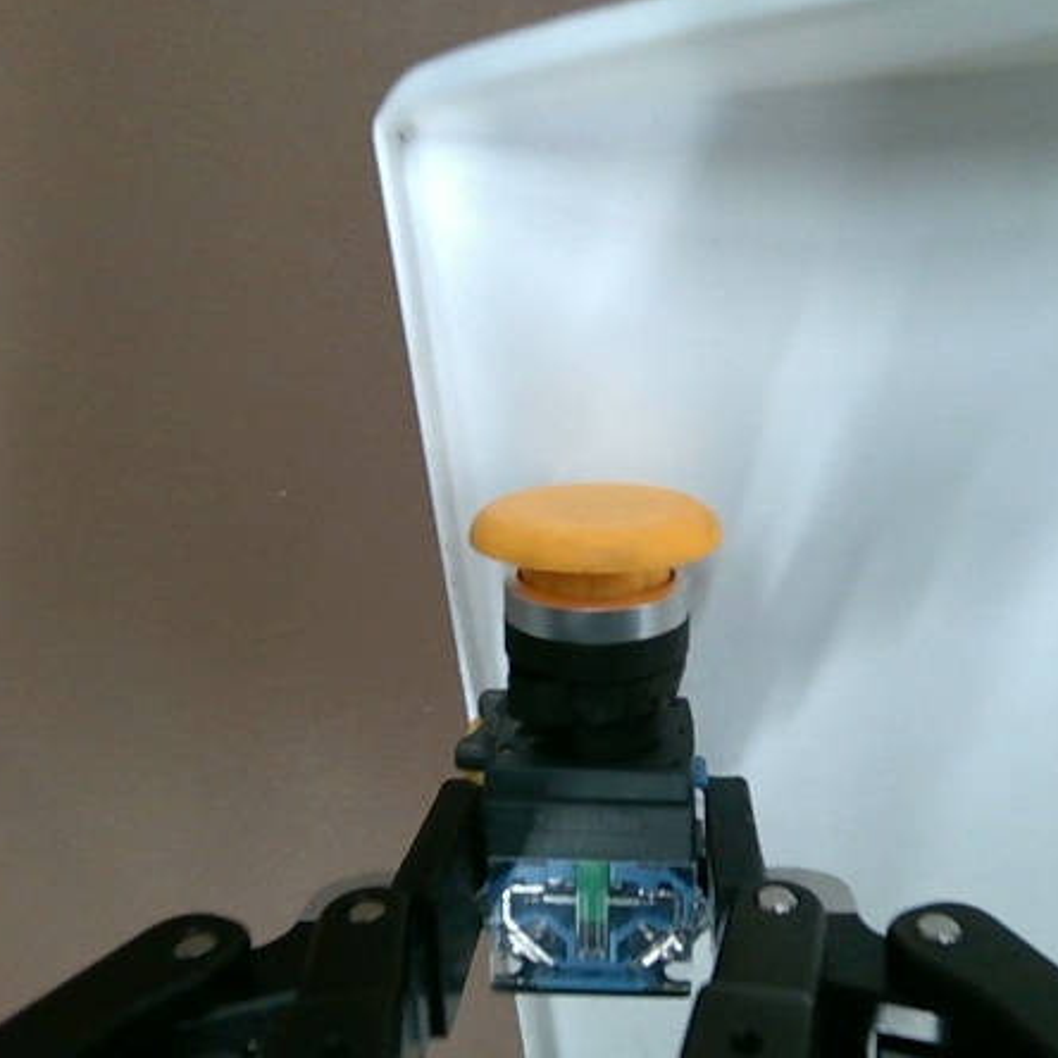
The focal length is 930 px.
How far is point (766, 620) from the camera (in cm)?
25.4
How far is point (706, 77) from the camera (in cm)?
23.2
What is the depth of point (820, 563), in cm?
24.9
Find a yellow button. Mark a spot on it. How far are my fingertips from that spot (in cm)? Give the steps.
Where the fingertips would meet: pixel (592, 825), depth ≈ 16.4 cm
Yellow button: pixel (582, 539), depth ≈ 13.8 cm
Forward = object depth − fingertip depth = 13.8 − 16.4 = -2.6 cm
Right of the fingertips ≈ 0.0 cm
Down from the fingertips ≈ -5.2 cm
Distance = √(forward² + right² + down²) = √((-2.6)² + 0.0² + (-5.2)²) = 5.8 cm
